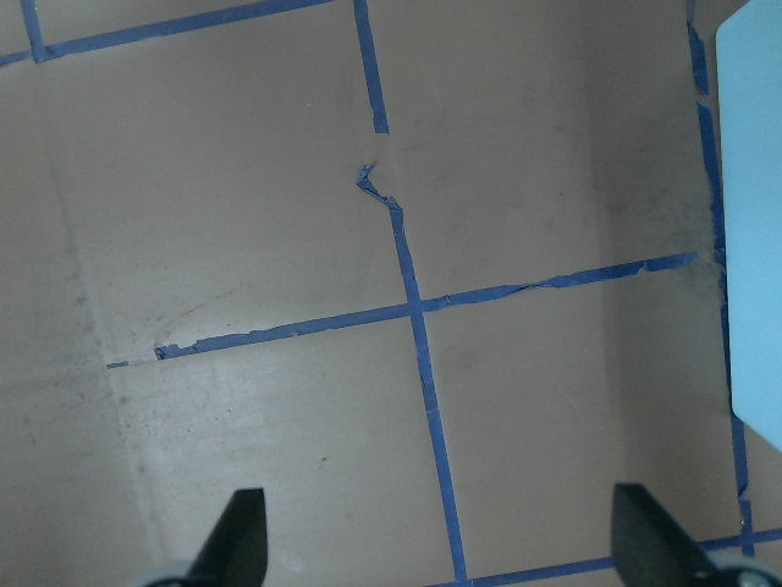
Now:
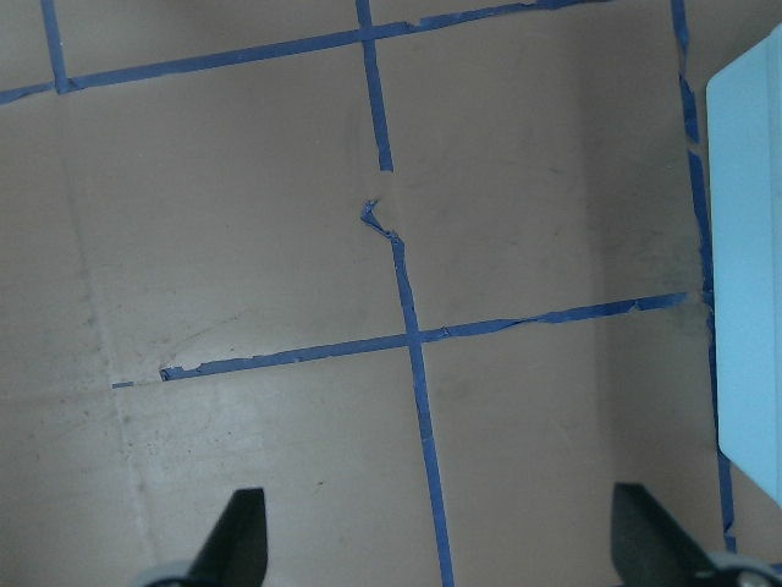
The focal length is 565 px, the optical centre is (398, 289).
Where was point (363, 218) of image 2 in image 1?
[359, 184]
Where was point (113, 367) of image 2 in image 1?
[106, 347]
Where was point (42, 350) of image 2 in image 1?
[32, 331]
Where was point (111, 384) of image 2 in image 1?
[106, 365]
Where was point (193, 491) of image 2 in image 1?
[194, 470]
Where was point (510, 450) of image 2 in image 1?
[517, 420]
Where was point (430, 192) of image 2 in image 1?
[428, 155]
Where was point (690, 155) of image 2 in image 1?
[700, 108]
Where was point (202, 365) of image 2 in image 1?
[198, 342]
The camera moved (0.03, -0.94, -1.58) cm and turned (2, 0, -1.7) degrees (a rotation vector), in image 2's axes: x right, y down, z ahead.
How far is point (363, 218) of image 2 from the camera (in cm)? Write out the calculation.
Match in image 1: (359, 184)
Lens distortion: small
Corrected for the turn = (359, 184) rotated by (-2, 0, 1.7) degrees = (362, 203)
Shift in y = 203 - 218 = -15 px
Pixels from centre = 203 - 289 = -86 px
Depth = (focal length × move down - pixels from centre × move ahead) / shift = (565 × (-0.94) - (-86) × (-1.58)) / (-15) = (-531.1 - 135.88) / (-15) = -666.98 / (-15) = 44.5 cm
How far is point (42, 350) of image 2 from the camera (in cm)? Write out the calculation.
Match in image 1: (32, 331)
Lens distortion: small
Corrected for the turn = (32, 331) rotated by (-2, 0, 1.7) degrees = (30, 340)
Shift in x = 30 - 42 = -12 px
Pixels from centre = 30 - 398 = -368 px
Depth = (focal length × move right - pixels from centre × move ahead) / shift = (565 × 0.03 - (-368) × (-1.58)) / (-12) = (16.95 - 581.44) / (-12) = -564.49 / (-12) = 47.0 cm
